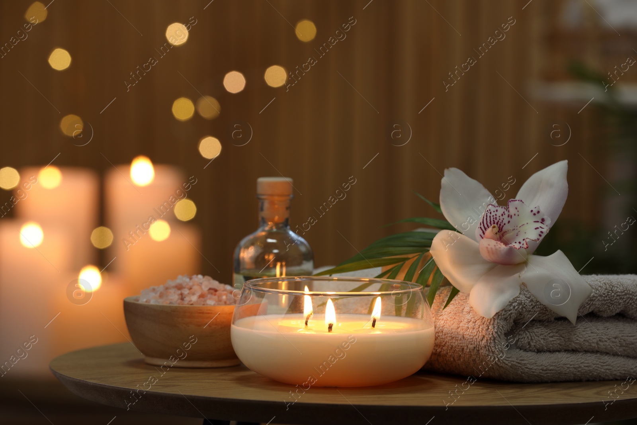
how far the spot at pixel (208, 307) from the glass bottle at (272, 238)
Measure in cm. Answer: around 13cm
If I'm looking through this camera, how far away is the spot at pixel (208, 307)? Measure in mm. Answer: around 689mm
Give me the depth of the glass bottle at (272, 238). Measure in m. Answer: around 0.80m
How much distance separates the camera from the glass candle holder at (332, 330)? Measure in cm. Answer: around 62cm
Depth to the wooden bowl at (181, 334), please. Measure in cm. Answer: around 69cm
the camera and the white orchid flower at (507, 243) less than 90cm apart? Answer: yes
